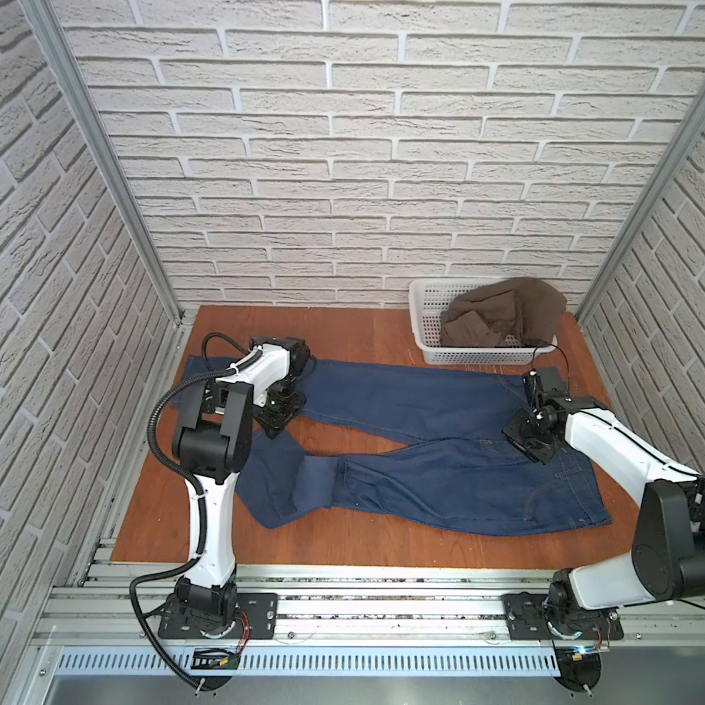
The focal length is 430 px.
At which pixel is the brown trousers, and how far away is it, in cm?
(514, 311), 113.0 cm
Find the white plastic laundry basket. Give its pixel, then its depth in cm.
(429, 298), 123.1 cm
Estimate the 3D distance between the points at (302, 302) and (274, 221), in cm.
26.9
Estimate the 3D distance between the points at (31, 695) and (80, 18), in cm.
113.1
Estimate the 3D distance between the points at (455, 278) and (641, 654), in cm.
89.7
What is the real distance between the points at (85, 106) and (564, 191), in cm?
103.3
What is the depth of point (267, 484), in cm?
90.9
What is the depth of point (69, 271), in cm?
80.9
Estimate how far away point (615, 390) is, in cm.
113.5
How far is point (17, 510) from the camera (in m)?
0.686
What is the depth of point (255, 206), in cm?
102.0
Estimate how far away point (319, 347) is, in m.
1.219
